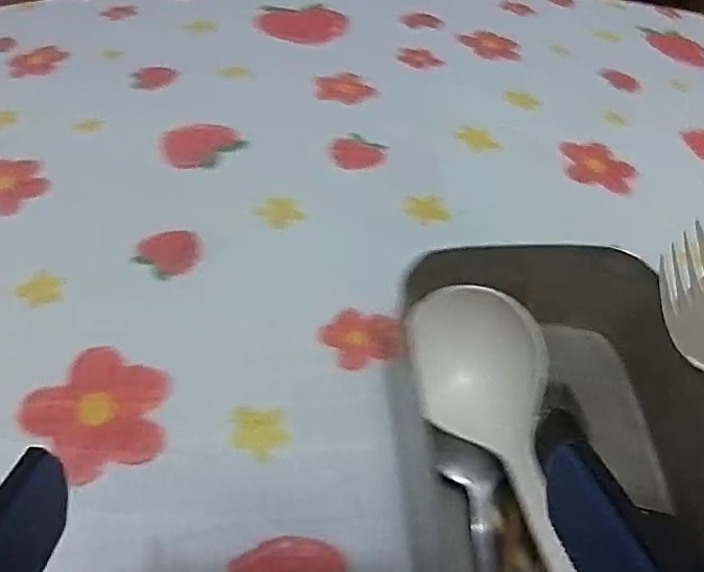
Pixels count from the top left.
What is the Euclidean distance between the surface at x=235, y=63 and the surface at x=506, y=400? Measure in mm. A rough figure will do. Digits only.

348

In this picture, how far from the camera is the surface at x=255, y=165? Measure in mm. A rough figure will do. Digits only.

381

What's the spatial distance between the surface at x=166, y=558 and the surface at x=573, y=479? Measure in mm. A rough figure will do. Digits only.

172

